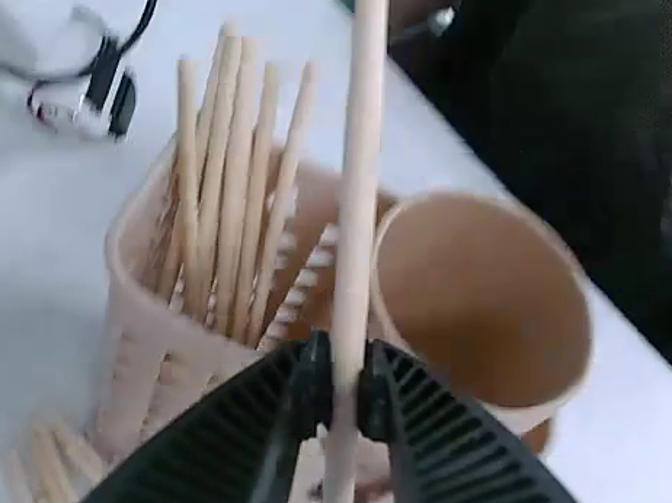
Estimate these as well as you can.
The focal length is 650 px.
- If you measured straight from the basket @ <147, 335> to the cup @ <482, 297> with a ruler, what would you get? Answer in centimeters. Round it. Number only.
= 13
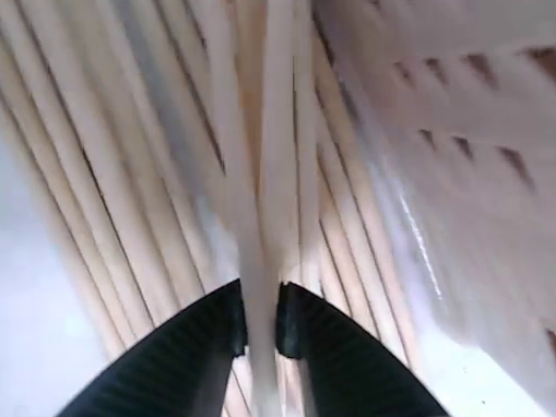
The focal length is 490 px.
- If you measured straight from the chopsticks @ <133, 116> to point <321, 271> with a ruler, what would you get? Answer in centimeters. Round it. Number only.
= 7
